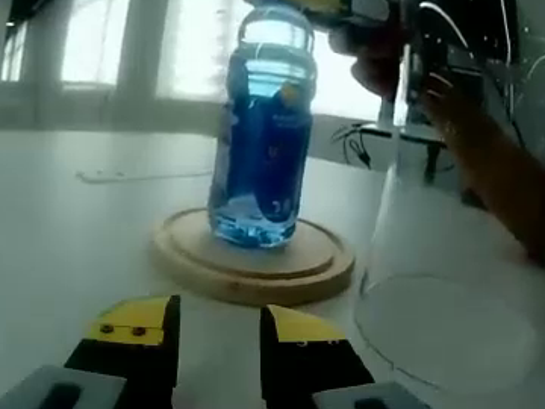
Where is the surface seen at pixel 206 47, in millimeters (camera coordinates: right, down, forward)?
(-402, -986, 1819)

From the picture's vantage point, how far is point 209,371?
0.451 feet

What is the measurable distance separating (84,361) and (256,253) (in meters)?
0.183

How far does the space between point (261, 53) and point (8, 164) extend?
498mm

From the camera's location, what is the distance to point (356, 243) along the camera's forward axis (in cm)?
34.0

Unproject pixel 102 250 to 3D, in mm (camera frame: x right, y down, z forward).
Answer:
(-136, 41, 232)

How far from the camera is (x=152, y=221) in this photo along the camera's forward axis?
1.046 feet

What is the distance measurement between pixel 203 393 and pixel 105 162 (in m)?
0.556

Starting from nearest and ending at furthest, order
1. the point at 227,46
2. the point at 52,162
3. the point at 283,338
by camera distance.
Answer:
the point at 283,338
the point at 52,162
the point at 227,46

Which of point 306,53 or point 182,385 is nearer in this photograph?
point 182,385

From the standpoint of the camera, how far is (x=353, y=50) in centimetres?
24.9

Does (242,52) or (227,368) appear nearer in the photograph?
(227,368)

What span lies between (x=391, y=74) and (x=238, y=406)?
286 millimetres

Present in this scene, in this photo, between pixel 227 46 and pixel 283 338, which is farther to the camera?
pixel 227 46

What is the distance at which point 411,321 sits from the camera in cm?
19.6

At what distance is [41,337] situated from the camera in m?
0.122

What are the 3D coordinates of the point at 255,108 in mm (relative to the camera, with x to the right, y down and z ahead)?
(-11, -66, 215)

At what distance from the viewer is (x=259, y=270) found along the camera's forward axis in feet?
0.716

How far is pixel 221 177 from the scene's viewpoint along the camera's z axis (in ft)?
0.778

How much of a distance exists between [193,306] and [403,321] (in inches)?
5.47

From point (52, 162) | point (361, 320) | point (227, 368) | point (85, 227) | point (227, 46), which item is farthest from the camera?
point (227, 46)

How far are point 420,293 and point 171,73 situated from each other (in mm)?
2217

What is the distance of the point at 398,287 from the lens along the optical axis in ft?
0.809
